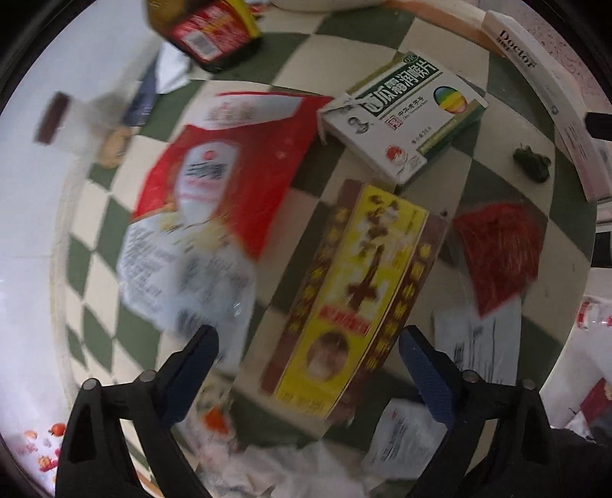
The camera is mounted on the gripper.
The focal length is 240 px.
Is the surface at column 244, row 152 at less than 7 cm from the camera? Answer: No
Between the surface at column 203, row 366 and the surface at column 310, row 172, how much farther out is the latter? Use a full sentence. Answer: The surface at column 310, row 172 sits deeper in the scene than the surface at column 203, row 366, by 7.0 cm.
If I'm looking through this camera, how far away is the surface at column 406, row 447? Use a full sentence. Answer: The range from the camera to the surface at column 406, row 447 is 13.3 cm.
Depth estimate for the surface at column 219, row 263, please. Use a full sentence. Answer: Looking through the camera, the surface at column 219, row 263 is about 16.1 cm away.
So how far away from us is the surface at column 454, row 374 in this picture? Use a full sentence. Answer: The depth of the surface at column 454, row 374 is 6.5 cm.
Distance between the surface at column 310, row 172 and the surface at column 203, row 366 please
Use a full sentence. Answer: The actual distance between the surface at column 310, row 172 and the surface at column 203, row 366 is close to 13.5 cm.
Give the depth of the surface at column 309, row 260 relative to the camera. Use a full sentence. Answer: The z-distance from the camera to the surface at column 309, row 260 is 15.4 cm.
